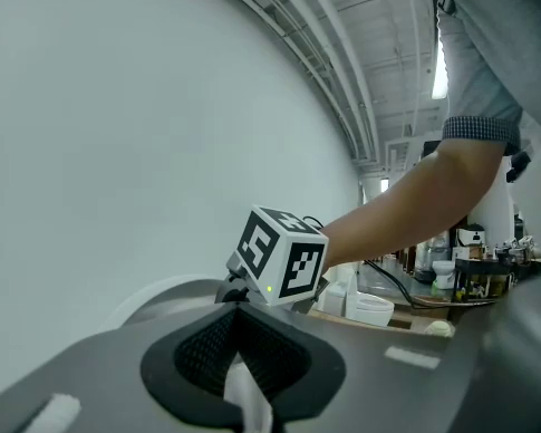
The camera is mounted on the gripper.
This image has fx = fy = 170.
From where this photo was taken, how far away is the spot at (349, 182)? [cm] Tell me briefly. The distance between the lens and the spot at (349, 182) is 254.4cm.
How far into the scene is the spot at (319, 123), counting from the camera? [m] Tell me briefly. The spot at (319, 123) lies at roughly 1.504m from the camera.
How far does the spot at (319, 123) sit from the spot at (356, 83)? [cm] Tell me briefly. The straight-line distance between the spot at (356, 83) and the spot at (319, 123) is 65.8cm.
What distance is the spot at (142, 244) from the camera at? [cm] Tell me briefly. The estimated depth of the spot at (142, 244) from the camera is 34.8cm.
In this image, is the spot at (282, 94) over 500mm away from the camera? yes
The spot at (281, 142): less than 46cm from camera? no
